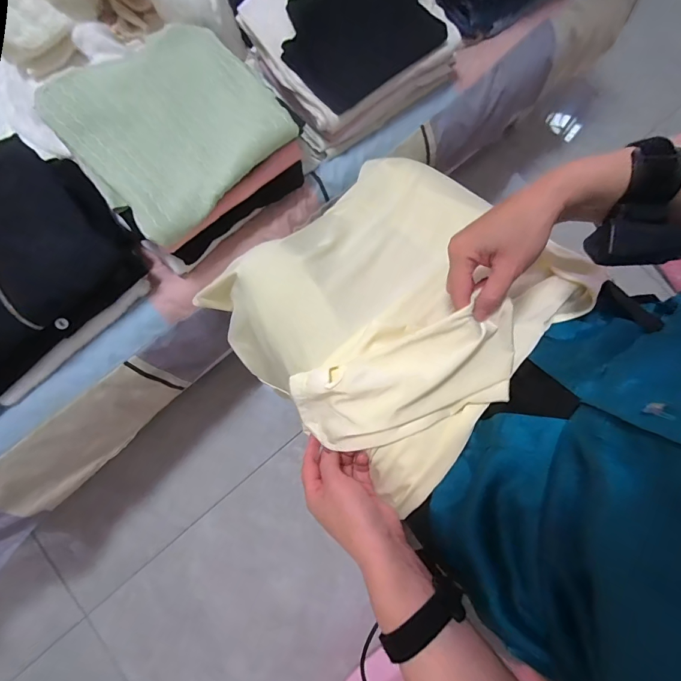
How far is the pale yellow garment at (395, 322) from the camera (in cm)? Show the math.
Opposite edges: (592, 262), (378, 495)
Physical size: about 35.3 cm
Apparent size = sqrt((592 - 378)^2 + (495 - 262)^2) = 316 px
Focal length: about 380 px
Distance = focal length * physical size / apparent size = 380 * 35.3 / 316 = 42.4 cm
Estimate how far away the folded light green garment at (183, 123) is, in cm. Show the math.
Opposite edges: (70, 69), (197, 225)
Physical size: about 25.9 cm
Apparent size = sqrt((197 - 70)^2 + (225 - 69)^2) = 201 px
Distance = focal length * physical size / apparent size = 380 * 25.9 / 201 = 49.0 cm
